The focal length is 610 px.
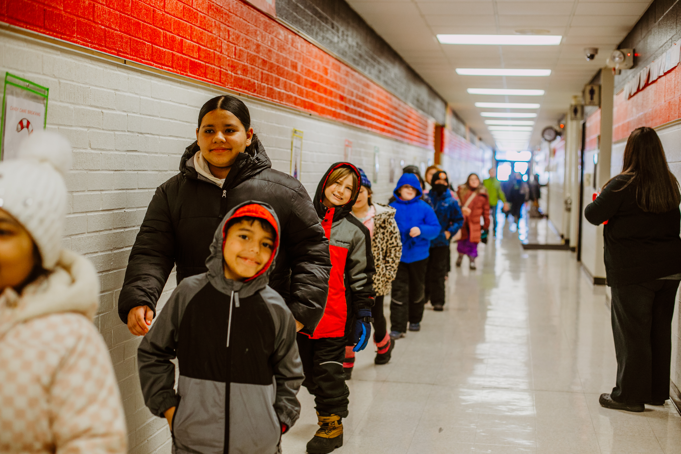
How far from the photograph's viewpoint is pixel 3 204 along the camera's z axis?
3.83ft

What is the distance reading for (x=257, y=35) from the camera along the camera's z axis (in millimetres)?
4082

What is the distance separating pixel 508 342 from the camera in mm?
5457

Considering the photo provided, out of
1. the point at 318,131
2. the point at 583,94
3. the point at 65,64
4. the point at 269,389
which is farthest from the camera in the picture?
the point at 583,94

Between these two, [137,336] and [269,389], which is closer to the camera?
[269,389]

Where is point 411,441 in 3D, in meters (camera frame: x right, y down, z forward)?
(0.40, 1.20, 3.41)

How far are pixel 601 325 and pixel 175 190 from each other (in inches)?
199

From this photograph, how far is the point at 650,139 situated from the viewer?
12.0 feet

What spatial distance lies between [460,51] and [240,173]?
272 inches

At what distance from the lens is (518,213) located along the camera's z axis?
55.0ft

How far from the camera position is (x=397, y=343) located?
546cm

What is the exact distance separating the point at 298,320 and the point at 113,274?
0.84 meters

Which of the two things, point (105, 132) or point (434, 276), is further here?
point (434, 276)

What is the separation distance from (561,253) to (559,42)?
17.2 ft

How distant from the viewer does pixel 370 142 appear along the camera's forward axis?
760 centimetres

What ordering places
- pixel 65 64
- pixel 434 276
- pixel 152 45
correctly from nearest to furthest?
1. pixel 65 64
2. pixel 152 45
3. pixel 434 276

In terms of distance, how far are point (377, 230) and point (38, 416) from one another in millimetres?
3314

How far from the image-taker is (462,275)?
909cm

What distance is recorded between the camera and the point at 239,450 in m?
1.88

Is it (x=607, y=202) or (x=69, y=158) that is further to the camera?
(x=607, y=202)

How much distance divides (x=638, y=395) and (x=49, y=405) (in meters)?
3.61

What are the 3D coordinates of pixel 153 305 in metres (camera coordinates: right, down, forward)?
(-0.67, 0.28, 2.19)

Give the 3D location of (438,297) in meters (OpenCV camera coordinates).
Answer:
(1.07, 0.77, 6.70)
